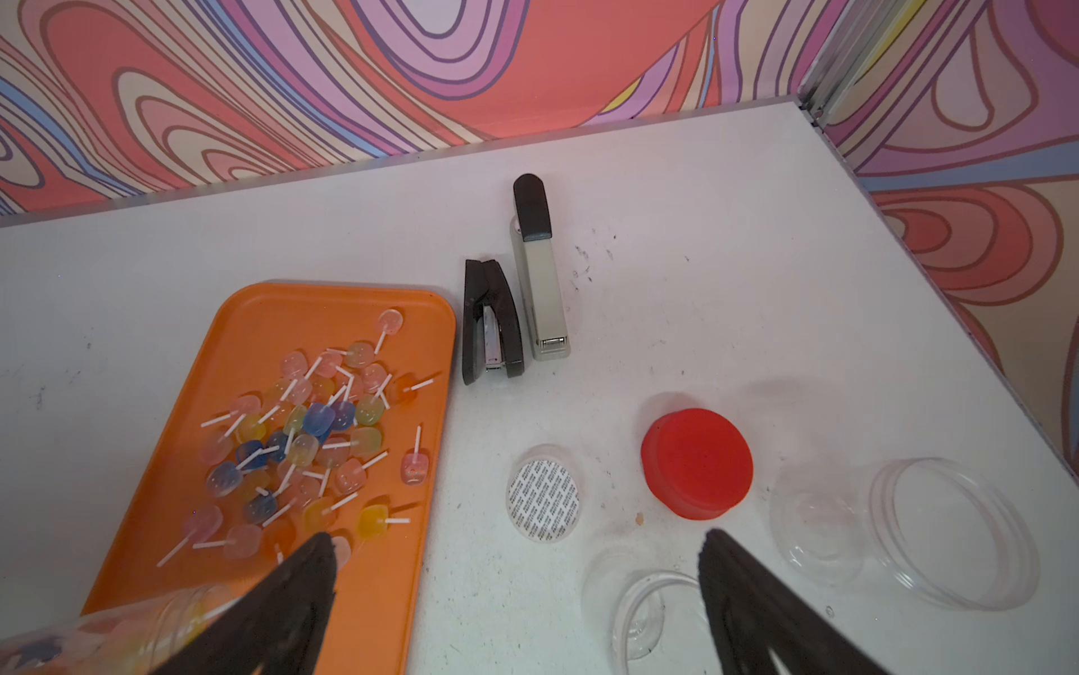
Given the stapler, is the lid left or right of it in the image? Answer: Right.
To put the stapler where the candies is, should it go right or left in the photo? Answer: Left.
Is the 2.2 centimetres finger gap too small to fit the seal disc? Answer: Yes.
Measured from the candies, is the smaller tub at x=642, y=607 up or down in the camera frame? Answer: Down.
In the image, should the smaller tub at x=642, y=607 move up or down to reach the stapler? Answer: Up.
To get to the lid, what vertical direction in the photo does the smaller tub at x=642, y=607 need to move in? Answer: Up.
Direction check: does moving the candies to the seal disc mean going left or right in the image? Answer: Right.
